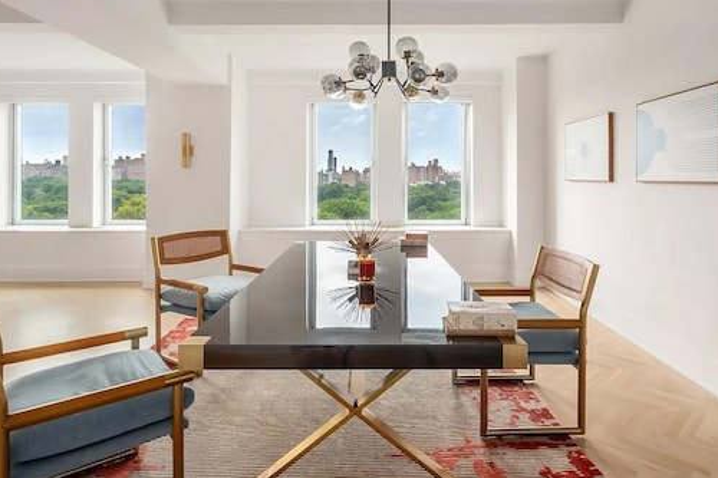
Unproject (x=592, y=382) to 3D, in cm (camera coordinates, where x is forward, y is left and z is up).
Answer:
(325, -142, -87)

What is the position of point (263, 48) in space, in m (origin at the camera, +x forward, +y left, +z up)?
(5.65, 1.00, 2.02)

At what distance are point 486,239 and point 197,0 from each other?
4118mm

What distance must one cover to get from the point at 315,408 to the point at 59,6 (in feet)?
9.30

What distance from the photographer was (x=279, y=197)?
695 centimetres

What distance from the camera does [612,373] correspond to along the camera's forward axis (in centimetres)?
340

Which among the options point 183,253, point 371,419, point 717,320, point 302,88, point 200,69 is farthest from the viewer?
point 302,88

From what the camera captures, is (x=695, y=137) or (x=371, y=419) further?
(x=695, y=137)

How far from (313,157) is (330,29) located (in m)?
2.85

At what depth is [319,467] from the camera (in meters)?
2.30

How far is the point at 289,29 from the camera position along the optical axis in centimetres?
431

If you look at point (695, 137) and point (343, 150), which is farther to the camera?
point (343, 150)

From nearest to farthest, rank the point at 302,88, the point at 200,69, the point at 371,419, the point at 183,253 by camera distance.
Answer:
the point at 371,419
the point at 183,253
the point at 200,69
the point at 302,88

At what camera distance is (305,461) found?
2.35 metres

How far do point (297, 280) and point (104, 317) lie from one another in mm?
3335

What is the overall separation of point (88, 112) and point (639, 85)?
250 inches

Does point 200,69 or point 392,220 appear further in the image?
point 392,220

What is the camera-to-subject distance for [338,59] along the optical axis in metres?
6.14

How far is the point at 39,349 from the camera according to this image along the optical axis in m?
2.00

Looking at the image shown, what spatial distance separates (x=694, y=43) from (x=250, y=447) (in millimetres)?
3390

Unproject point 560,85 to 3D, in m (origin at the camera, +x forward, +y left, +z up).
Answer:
(5.47, -2.10, 1.60)

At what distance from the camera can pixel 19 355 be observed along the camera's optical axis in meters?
1.98

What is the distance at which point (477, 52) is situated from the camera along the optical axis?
5743mm
